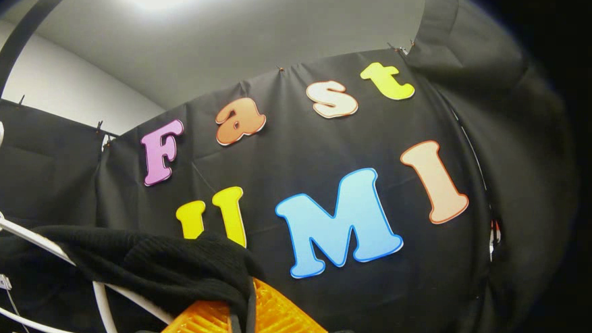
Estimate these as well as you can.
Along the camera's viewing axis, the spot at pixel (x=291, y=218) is 64 cm out.
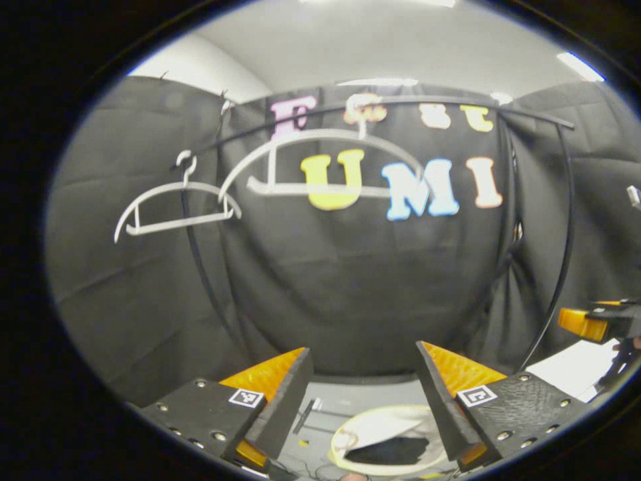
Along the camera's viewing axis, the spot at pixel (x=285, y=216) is 106 cm out.
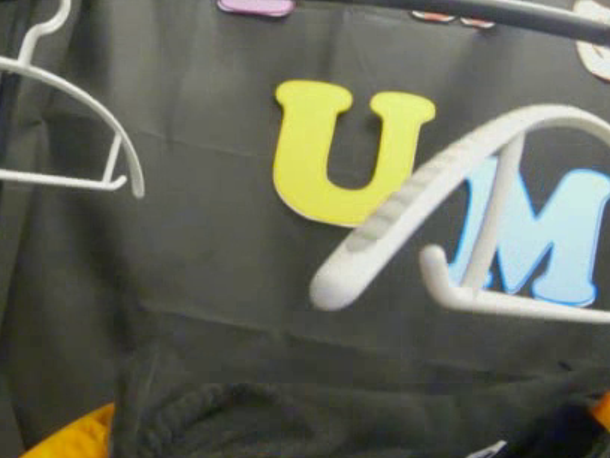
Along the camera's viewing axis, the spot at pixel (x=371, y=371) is 92 cm out.
